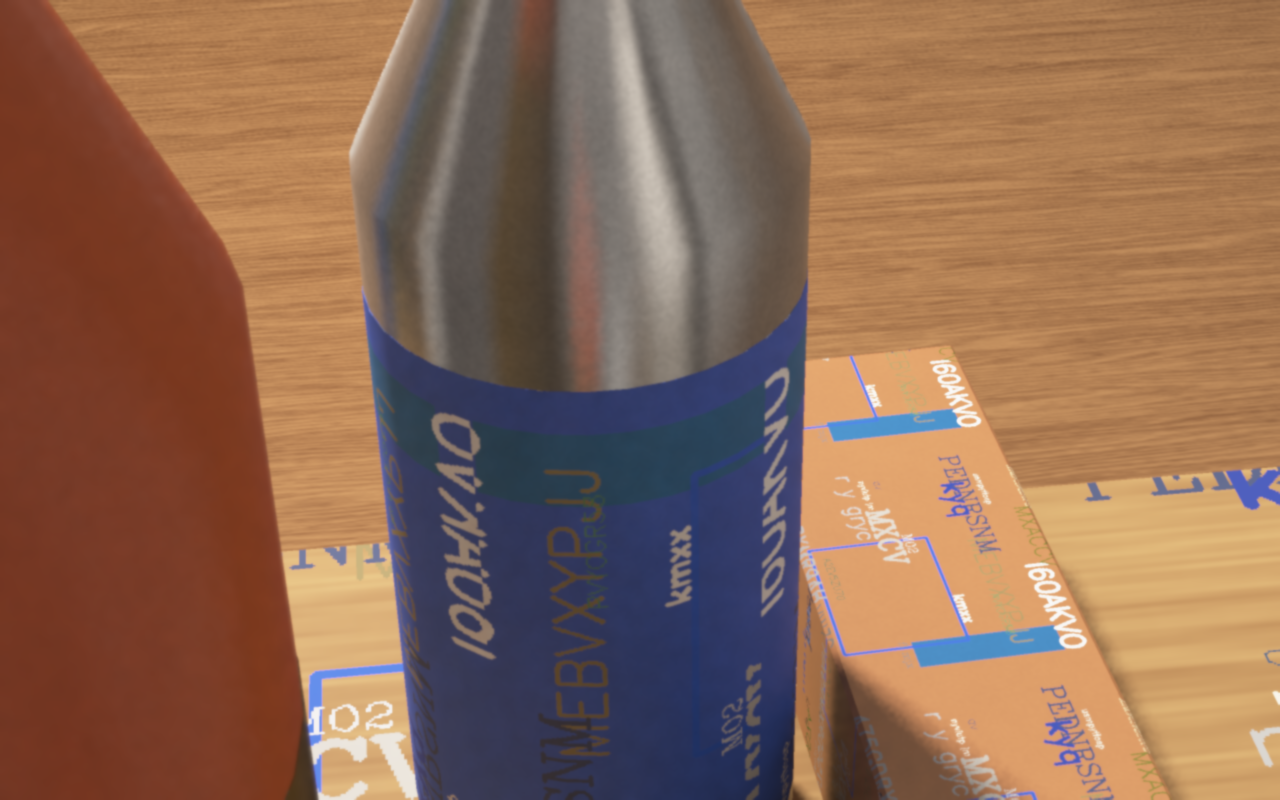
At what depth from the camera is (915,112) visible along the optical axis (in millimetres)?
2061

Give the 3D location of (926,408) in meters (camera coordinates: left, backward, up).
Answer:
(-0.052, -0.402, -0.002)

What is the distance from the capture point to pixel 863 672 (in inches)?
13.61

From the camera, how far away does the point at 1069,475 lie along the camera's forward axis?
161.4cm

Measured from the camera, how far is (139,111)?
2092 mm

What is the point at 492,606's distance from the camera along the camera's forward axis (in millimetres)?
305

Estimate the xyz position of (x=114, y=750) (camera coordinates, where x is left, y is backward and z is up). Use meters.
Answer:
(0.034, -0.143, -0.022)

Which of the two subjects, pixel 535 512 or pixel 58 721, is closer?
pixel 58 721

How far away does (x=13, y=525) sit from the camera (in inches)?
5.17

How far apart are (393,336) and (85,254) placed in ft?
0.50

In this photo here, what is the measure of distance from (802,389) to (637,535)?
0.03 metres

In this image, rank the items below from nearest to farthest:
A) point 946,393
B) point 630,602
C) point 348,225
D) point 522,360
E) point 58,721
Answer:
point 58,721 → point 522,360 → point 630,602 → point 946,393 → point 348,225

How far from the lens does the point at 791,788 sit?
356mm

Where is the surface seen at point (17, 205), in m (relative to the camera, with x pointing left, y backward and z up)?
(0.037, -0.133, 0.012)

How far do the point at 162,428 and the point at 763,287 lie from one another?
5.96 inches

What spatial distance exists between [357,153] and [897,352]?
0.15 meters

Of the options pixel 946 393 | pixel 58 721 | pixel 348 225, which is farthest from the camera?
pixel 348 225

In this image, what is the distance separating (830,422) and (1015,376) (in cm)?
134.1

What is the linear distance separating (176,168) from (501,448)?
69.81 inches

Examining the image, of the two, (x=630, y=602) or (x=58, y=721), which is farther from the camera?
(x=630, y=602)

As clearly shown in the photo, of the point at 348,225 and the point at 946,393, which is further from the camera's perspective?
the point at 348,225

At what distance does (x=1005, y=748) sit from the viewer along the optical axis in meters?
0.33

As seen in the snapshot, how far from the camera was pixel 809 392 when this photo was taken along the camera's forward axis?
40.6cm
